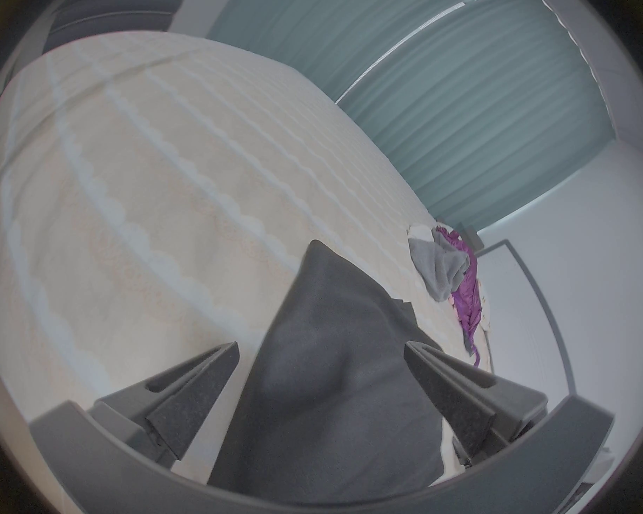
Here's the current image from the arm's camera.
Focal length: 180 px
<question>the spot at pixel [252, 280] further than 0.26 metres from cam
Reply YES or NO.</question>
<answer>NO</answer>
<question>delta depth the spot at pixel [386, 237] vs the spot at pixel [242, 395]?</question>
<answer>0.261 metres</answer>
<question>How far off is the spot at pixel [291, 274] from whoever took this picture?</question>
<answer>0.161 metres</answer>
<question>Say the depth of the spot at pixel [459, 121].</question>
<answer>0.951 metres</answer>
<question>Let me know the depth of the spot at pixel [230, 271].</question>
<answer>0.125 metres</answer>
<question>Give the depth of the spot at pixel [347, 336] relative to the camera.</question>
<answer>0.152 metres</answer>
